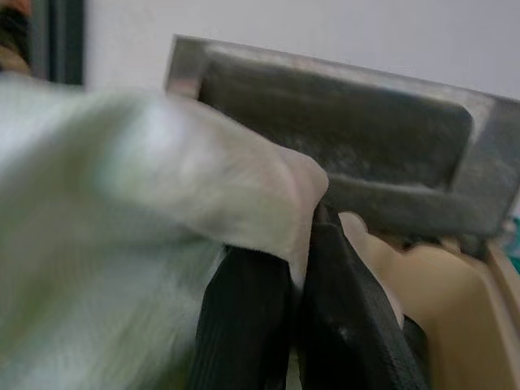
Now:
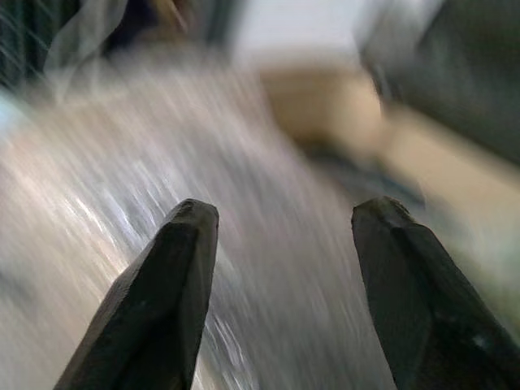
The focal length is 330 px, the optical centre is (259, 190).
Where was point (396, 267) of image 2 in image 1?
on the gripper
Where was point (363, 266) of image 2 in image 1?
on the gripper
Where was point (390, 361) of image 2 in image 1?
on the gripper
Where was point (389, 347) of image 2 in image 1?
on the gripper
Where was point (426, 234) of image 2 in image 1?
on the gripper
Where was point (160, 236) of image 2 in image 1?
on the gripper
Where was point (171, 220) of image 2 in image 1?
on the gripper
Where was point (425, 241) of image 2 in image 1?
on the gripper
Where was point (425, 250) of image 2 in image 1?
on the gripper
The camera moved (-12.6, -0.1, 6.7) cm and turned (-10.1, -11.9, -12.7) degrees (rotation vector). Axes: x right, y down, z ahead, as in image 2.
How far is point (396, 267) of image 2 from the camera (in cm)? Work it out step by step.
Same point in image 1: it moves with the camera, so can't triangulate
Depth by eye ≈ 7.0 cm
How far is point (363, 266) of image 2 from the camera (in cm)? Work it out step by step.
Same point in image 1: it moves with the camera, so can't triangulate
Depth by eye ≈ 9.3 cm
